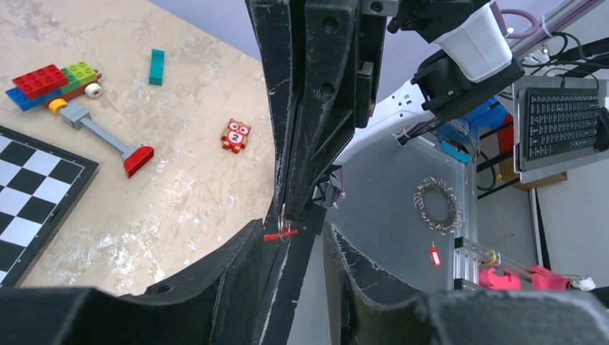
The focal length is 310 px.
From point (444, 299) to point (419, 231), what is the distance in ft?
2.689

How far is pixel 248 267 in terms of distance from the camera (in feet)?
0.377

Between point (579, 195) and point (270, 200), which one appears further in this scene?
point (579, 195)

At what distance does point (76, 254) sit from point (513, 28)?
2.857 ft

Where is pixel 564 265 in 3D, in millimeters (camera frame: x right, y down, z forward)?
(1807, 640, 2163)

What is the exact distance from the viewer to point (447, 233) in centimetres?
83.7

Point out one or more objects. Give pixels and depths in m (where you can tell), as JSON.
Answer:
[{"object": "teal block", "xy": [156, 66], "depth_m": 0.649}, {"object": "red block-headed toy", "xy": [133, 158], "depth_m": 0.546}, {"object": "ring", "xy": [281, 218]}]

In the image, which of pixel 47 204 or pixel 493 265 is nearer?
pixel 47 204

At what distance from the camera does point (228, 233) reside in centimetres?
59.9

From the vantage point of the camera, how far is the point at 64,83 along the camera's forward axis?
52.5 cm

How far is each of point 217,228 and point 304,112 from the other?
48.0cm

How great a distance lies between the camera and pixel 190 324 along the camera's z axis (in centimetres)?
5.8

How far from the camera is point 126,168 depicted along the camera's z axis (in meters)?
0.536

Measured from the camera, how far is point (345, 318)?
7.9 centimetres

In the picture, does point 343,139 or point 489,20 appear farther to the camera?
point 489,20

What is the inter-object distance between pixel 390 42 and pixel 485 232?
195.9 cm

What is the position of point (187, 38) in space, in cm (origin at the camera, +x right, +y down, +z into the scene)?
(-29.3, -32.8, 73.5)

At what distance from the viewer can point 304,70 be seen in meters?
0.169
